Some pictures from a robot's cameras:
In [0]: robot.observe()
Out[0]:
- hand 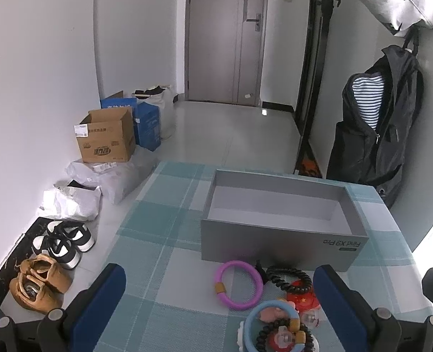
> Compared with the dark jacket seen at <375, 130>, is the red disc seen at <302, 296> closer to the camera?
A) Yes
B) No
A
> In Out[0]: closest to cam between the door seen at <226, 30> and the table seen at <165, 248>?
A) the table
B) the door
A
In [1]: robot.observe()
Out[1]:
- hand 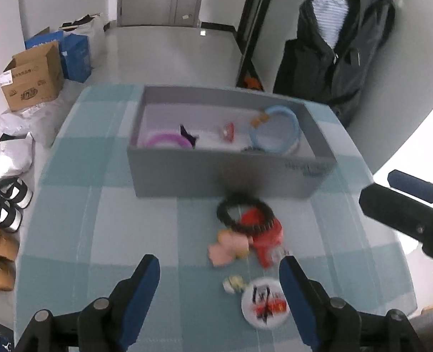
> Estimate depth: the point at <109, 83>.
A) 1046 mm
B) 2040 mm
A
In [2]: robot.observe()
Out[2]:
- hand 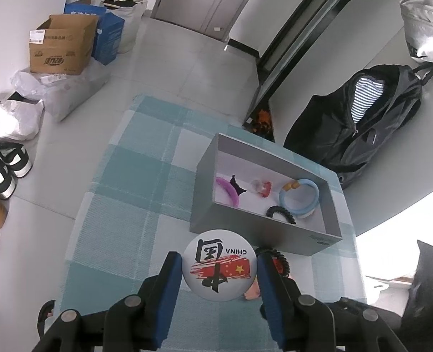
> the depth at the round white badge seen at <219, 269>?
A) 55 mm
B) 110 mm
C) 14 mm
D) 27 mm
B
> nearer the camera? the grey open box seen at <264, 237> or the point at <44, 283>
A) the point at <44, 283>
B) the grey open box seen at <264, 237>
B
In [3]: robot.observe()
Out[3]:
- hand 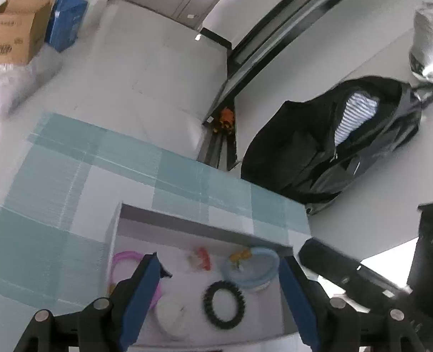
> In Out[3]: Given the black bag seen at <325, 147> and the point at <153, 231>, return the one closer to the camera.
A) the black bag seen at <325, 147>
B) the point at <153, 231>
B
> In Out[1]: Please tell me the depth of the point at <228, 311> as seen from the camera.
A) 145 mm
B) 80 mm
A
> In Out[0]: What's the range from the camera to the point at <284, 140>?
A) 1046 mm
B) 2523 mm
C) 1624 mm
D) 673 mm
C
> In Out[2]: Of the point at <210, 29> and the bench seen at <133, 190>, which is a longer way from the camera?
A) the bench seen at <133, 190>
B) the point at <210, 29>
B
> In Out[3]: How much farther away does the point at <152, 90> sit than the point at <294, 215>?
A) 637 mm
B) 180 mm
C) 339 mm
A
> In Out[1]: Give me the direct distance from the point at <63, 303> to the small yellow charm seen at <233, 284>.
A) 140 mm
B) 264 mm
A
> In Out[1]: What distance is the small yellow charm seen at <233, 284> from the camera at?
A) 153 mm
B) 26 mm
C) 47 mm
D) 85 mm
A
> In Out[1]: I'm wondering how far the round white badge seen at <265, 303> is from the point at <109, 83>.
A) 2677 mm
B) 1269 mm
B
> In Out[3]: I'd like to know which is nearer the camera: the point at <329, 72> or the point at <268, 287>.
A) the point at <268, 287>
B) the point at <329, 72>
A
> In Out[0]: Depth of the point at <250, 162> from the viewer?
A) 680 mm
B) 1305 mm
B
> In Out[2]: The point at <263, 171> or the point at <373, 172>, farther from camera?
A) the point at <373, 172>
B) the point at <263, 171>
A
